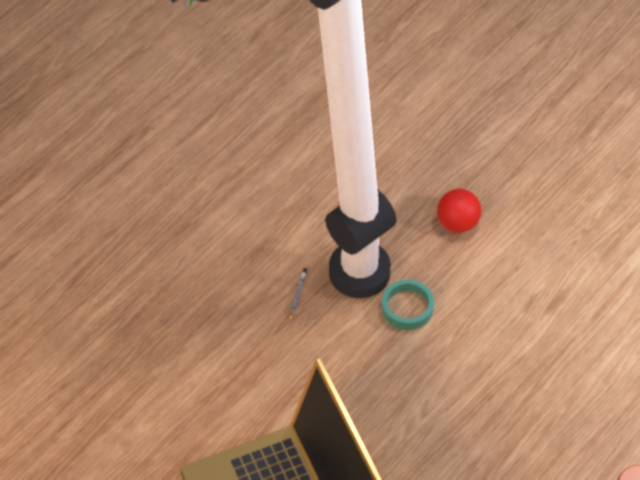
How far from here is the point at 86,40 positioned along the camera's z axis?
3.568 metres

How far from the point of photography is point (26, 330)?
315.7 cm

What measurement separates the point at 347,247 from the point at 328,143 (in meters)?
0.383

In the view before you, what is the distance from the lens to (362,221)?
304.4 cm

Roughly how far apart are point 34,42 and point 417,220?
34.95 inches

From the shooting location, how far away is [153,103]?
3468 millimetres

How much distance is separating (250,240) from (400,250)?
0.280 m

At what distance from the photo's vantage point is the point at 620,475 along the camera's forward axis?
294.0 cm

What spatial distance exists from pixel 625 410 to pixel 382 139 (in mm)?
734

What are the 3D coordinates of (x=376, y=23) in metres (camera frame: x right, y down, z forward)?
(0.116, -0.443, 3.591)

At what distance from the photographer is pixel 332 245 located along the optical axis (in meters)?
3.263

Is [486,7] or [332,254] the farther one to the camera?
[486,7]

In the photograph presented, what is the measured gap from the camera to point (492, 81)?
349.7 cm

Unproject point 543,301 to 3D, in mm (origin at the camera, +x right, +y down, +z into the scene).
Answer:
(406, 112, 3187)

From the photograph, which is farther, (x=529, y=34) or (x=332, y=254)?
(x=529, y=34)

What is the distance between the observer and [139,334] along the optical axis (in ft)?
10.335

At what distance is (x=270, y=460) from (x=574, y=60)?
1.093 meters

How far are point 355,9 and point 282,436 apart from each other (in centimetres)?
77.1

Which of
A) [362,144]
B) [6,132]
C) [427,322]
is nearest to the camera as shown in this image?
[362,144]

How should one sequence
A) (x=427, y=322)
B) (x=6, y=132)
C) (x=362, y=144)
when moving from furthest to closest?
1. (x=6, y=132)
2. (x=427, y=322)
3. (x=362, y=144)

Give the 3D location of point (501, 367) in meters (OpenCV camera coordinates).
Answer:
(0.321, 0.226, 3.105)

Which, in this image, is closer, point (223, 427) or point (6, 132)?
point (223, 427)

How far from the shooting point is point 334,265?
3194mm
